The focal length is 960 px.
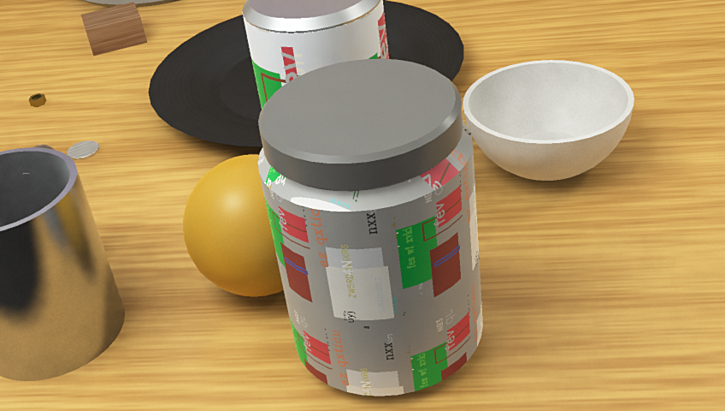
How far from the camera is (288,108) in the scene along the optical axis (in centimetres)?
36.5

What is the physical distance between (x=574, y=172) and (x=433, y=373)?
15.7cm

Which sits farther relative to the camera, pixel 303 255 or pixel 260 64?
pixel 260 64

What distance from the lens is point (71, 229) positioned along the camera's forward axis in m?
0.409

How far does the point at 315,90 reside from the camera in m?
0.374

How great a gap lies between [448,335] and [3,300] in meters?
0.187

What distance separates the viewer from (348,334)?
37.5 centimetres

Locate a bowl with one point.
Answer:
(548, 116)

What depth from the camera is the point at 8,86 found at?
2.252 feet

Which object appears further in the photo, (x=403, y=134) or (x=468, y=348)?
(x=468, y=348)

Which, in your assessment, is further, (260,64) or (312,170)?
(260,64)

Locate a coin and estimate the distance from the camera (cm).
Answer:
(83, 150), 59.5 cm

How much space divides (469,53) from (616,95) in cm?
15.0

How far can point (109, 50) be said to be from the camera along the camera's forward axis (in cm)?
71.5

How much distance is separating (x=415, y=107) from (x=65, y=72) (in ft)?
1.374

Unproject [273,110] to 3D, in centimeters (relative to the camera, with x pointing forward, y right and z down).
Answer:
(36.5, -3.4, -3.6)

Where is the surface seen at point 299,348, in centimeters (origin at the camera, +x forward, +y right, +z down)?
(40.9, -2.7, 6.1)

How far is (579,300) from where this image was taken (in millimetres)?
434

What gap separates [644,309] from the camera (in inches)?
16.72
